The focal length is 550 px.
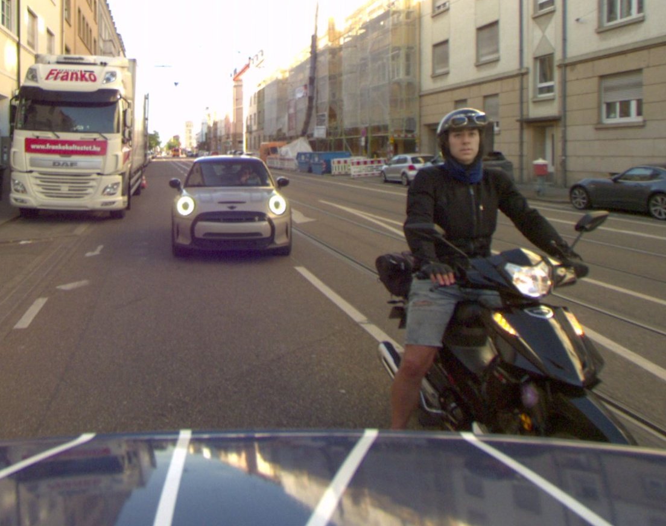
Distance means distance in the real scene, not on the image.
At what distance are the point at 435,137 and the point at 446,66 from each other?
418 centimetres

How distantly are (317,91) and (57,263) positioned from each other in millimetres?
46427

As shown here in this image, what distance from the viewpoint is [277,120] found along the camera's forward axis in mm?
59459

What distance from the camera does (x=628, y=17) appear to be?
65.8 feet

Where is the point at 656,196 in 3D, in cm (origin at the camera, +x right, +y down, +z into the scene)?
(678, -164, 1449)

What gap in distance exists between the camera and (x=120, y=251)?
8.72 metres

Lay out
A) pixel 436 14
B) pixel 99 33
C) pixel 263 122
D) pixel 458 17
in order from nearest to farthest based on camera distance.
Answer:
pixel 458 17 < pixel 436 14 < pixel 99 33 < pixel 263 122

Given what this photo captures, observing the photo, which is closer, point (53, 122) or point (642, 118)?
point (53, 122)

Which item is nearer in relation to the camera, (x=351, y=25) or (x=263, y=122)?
(x=351, y=25)

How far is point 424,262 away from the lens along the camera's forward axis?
272cm

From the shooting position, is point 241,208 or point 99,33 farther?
point 99,33

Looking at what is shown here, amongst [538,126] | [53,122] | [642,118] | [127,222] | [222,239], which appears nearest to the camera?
[222,239]

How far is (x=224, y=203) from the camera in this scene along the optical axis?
7467 millimetres

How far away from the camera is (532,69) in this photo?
77.9ft

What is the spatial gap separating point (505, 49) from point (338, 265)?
67.3 feet

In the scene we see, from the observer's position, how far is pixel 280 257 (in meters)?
7.46

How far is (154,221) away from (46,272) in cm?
554

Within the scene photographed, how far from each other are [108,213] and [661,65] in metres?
16.8

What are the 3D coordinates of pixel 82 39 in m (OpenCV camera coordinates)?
(-15.67, -13.72, 30.19)

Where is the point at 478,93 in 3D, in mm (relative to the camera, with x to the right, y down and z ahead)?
(6365, -7965, 27295)

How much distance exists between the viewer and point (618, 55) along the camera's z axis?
19862mm

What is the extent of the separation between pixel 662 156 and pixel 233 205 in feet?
52.2

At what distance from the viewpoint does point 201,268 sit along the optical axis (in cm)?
772
